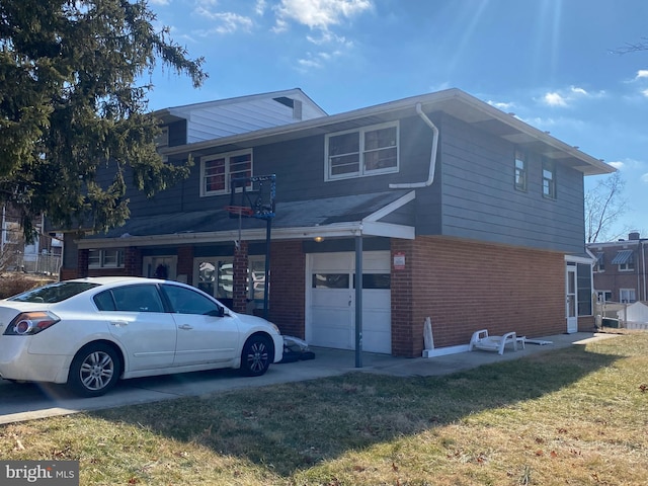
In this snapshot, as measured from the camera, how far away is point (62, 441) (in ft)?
17.2

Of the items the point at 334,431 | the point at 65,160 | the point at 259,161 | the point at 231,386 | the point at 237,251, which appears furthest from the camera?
the point at 259,161

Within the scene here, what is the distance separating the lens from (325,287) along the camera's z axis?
44.8 ft

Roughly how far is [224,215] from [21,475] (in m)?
10.5

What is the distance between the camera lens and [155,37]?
513 inches

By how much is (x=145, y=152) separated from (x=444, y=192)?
243 inches

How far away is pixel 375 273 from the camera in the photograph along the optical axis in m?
12.8

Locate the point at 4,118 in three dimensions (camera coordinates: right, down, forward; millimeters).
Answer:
(-4461, -1732, 8383)

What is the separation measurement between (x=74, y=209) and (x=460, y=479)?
29.1 ft

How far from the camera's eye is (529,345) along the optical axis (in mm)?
14859

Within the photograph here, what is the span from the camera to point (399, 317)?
12.1 meters

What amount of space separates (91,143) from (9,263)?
1847 cm

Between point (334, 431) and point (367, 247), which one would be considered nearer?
point (334, 431)

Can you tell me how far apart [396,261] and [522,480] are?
738cm

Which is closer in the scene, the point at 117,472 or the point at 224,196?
the point at 117,472

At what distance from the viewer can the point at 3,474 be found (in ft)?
14.8

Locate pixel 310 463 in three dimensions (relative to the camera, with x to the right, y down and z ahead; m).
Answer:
(-0.12, 1.89, 5.16)

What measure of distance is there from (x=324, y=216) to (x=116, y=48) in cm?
513

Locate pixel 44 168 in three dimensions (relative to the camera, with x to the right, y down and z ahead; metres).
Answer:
(-5.08, -1.35, 10.89)

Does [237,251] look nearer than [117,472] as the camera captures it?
No

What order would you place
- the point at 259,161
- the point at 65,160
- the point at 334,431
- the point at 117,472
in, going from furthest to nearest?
the point at 259,161 → the point at 65,160 → the point at 334,431 → the point at 117,472

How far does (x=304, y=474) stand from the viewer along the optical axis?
4887 millimetres

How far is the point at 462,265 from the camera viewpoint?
13578 millimetres
